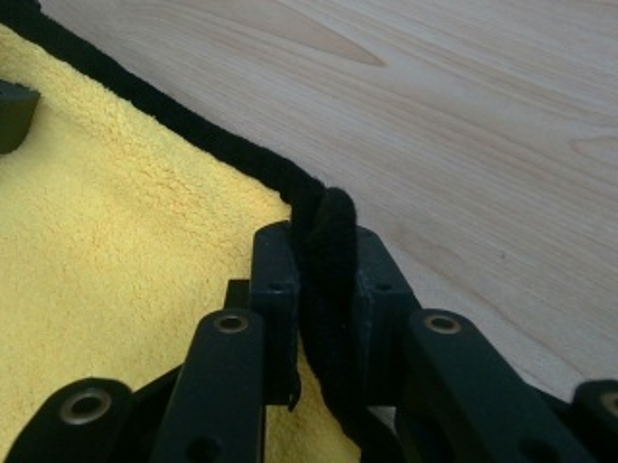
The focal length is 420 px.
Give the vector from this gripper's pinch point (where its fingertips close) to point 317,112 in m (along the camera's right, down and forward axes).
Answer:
(0.003, -0.046, 0.027)

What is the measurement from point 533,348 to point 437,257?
0.104 feet

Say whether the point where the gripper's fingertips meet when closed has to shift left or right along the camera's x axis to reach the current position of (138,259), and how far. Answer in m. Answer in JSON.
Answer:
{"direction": "left", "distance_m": 0.042}

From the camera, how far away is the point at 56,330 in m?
0.091

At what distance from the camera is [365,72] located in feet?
0.481

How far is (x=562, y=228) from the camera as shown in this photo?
0.398 feet

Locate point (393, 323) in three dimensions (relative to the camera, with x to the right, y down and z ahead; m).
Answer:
(0.015, 0.016, 0.075)

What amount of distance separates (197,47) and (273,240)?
0.101m

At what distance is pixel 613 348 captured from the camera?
4.26 inches

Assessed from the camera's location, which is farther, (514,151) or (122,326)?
(514,151)

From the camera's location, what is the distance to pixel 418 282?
116mm

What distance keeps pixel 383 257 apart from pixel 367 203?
0.135 ft

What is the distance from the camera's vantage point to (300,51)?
0.152 meters

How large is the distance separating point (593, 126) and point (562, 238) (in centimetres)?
4.1

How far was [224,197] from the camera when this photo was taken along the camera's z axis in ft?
0.340

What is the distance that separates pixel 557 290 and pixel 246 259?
0.268 feet

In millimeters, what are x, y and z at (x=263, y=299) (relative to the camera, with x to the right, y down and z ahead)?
(-8, 12, 74)

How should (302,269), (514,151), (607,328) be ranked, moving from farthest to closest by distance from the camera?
(514,151) > (607,328) > (302,269)

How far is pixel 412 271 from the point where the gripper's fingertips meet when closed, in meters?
0.029

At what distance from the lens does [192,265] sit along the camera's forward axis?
97 mm

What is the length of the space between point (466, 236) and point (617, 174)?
0.161 feet

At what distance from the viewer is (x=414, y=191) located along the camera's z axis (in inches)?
5.01

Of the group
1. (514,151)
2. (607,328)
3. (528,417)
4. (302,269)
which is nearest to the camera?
(528,417)

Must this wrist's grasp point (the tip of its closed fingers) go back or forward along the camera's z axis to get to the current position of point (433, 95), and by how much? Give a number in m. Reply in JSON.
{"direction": "forward", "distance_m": 0.029}

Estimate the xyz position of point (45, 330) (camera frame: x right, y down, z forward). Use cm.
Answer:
(-6.0, 2.3, 9.1)

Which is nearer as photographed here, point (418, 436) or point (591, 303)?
point (418, 436)

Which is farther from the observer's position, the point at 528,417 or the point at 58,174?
the point at 58,174
